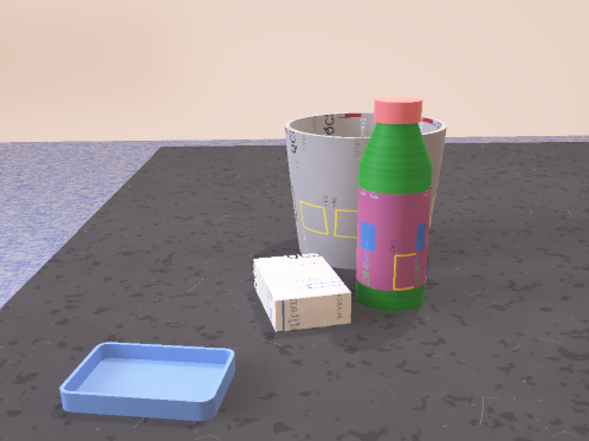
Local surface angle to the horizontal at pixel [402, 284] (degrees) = 90°
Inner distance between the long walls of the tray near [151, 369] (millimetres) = 52mm
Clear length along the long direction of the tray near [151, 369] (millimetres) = 77mm
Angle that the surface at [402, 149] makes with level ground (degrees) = 68°
